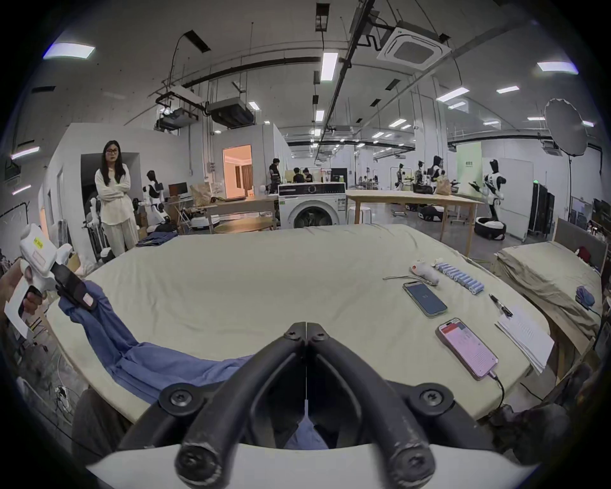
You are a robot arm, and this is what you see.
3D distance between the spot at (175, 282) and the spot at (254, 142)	6.45 metres
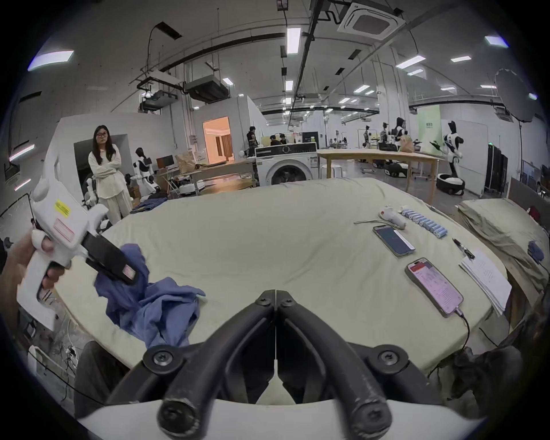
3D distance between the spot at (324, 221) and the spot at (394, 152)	1.77 metres
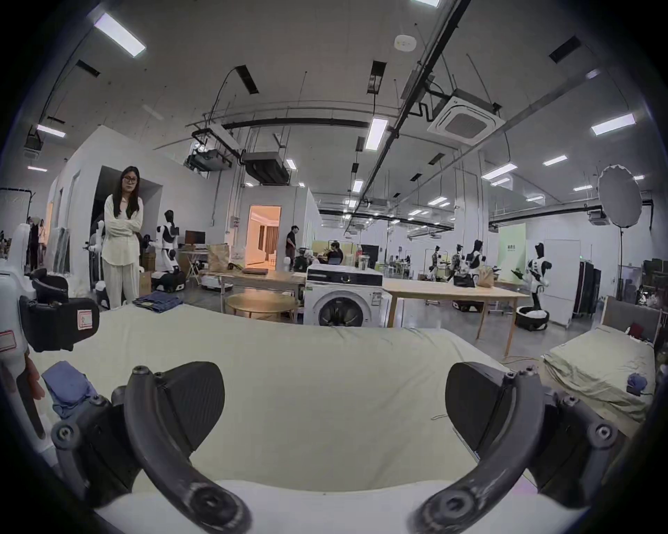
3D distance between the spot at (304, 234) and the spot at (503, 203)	9.70 metres
